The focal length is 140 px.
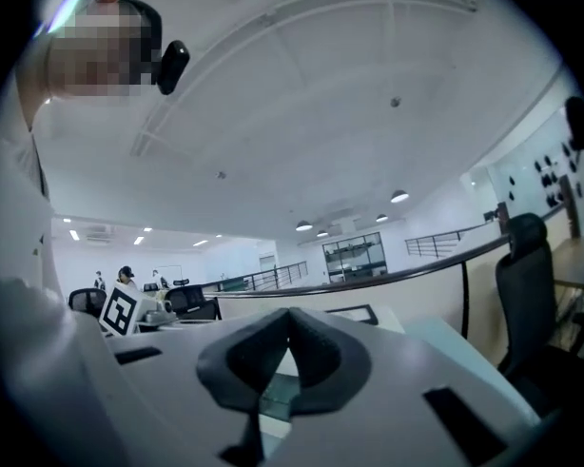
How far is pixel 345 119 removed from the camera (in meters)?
2.20

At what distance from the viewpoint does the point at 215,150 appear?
226.0cm

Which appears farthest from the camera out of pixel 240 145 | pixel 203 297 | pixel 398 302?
pixel 240 145

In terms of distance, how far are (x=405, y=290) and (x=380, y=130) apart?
10.888 feet

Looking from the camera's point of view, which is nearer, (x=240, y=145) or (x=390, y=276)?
(x=390, y=276)

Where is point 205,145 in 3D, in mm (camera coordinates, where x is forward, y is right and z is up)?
(2102, -1524, 1566)

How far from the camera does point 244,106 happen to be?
171.6 centimetres

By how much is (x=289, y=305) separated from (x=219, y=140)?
8.995ft

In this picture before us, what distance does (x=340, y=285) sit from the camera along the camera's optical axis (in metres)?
0.80

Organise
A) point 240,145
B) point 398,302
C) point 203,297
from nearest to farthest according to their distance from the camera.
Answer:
point 398,302 < point 203,297 < point 240,145

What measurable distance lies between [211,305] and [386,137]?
13.775 feet

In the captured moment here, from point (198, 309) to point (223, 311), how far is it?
30.5cm

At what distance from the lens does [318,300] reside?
31.96 inches

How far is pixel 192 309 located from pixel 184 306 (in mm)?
55

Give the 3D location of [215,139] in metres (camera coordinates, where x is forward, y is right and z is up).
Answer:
(2.058, -1.319, 1.640)

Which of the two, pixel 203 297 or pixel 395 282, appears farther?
pixel 203 297

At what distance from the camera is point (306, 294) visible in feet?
2.77

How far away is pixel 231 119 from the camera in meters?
1.84

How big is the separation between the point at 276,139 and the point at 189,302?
9.177 ft

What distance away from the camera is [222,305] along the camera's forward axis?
1109 mm

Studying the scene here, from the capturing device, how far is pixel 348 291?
75.4 cm

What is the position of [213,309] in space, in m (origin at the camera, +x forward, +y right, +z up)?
(1.020, -0.651, -0.632)
